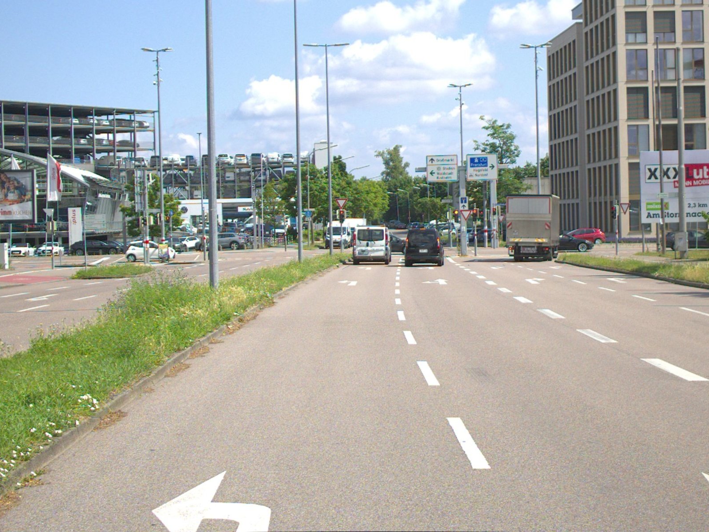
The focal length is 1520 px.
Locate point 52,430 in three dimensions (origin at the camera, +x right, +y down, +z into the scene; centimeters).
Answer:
(-208, 112, 1048)

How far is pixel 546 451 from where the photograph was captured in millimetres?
11321

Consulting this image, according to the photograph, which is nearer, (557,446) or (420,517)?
(420,517)

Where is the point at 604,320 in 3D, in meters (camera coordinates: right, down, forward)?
(4.69, 1.01, 28.42)

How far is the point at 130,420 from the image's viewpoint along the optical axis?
12902 mm

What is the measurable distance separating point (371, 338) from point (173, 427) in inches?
440

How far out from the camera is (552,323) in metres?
27.4

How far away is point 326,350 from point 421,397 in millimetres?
6344

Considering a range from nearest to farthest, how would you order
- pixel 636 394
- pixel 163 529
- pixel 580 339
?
pixel 163 529
pixel 636 394
pixel 580 339

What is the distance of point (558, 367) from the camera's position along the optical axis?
18.5 meters

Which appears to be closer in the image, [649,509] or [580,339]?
[649,509]

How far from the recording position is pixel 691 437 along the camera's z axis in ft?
39.6

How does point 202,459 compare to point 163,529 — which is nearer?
point 163,529

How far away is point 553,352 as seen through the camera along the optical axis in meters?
20.8

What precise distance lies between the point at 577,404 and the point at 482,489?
5165 mm

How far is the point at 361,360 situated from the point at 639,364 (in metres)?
3.52

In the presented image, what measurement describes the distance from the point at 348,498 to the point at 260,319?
62.4ft

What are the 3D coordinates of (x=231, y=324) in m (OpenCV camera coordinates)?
(-1.95, 0.92, 24.05)

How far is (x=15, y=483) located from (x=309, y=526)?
5.93 ft

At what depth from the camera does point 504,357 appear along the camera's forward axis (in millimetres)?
19994

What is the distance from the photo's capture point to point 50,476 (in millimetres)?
9848

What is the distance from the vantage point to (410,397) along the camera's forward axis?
15.0 m

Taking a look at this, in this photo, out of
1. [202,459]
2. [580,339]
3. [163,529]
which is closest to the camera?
[163,529]
